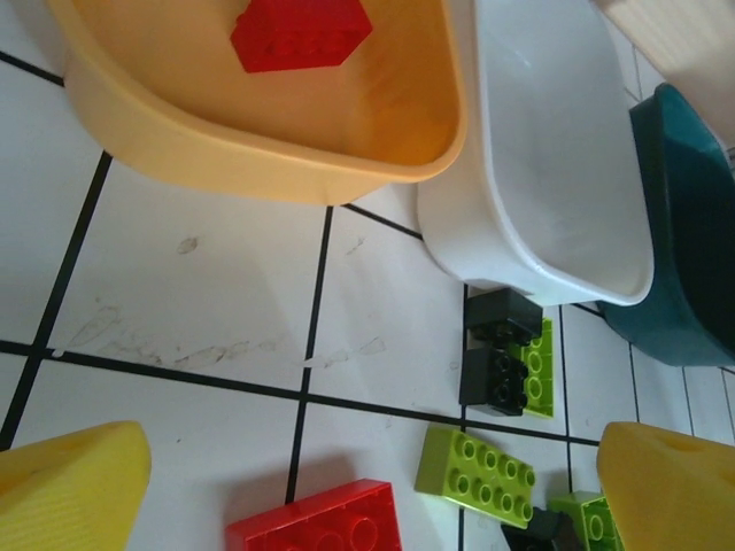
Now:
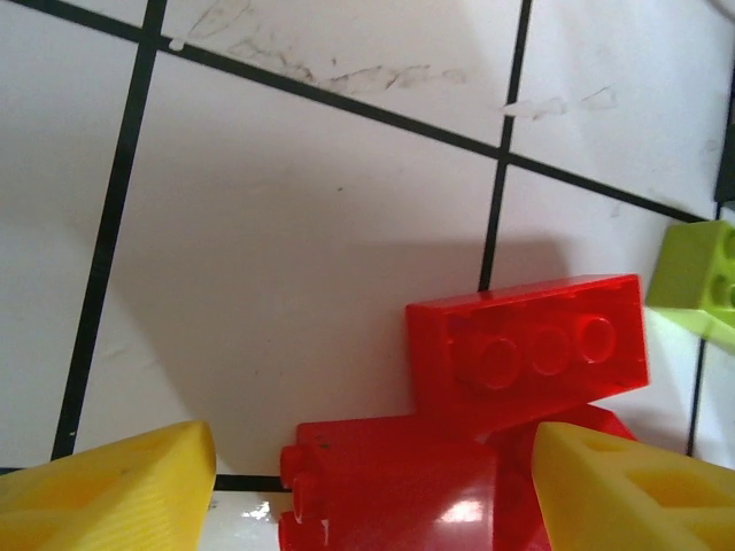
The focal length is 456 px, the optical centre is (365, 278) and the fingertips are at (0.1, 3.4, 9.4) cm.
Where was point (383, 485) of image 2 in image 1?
out of view
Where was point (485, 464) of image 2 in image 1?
out of view
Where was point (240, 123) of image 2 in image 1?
[103, 403]
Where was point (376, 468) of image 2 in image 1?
out of view
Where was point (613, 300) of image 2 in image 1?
[375, 503]
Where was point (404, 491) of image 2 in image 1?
out of view
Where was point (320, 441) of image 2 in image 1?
out of view
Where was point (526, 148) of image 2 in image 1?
[320, 388]
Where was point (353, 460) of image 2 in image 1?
out of view
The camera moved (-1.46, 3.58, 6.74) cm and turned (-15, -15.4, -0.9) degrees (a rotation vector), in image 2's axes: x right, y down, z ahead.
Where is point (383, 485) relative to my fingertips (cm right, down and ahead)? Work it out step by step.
Same point in image 1: out of view, so can't triangulate
Depth by eye ≈ 8.8 cm
Right of the camera = (x - centre x) × depth / focal length = (383 - 365) × 8.8 / 456 = 0.3 cm
Down from the camera = (y - centre y) × depth / focal length = (485 - 278) × 8.8 / 456 = 4.0 cm
Offset = (right, down, depth) - fingertips = (0.3, 4.0, 8.8) - (0.1, 3.4, 9.4) = (0.2, 0.6, -0.6) cm
Between the fingers? yes
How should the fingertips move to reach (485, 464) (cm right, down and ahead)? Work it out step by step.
Same point in image 1: out of view, so can't triangulate
Depth by eye ≈ 9.4 cm
Right of the camera = (x - centre x) × depth / focal length = (485 - 365) × 9.4 / 456 = 2.5 cm
Down from the camera = (y - centre y) × depth / focal length = (464 - 278) × 9.4 / 456 = 3.8 cm
Offset = (right, down, depth) - fingertips = (2.5, 3.8, 9.4) - (0.1, 3.4, 9.4) = (2.4, 0.4, 0.0) cm
Between the fingers? maybe
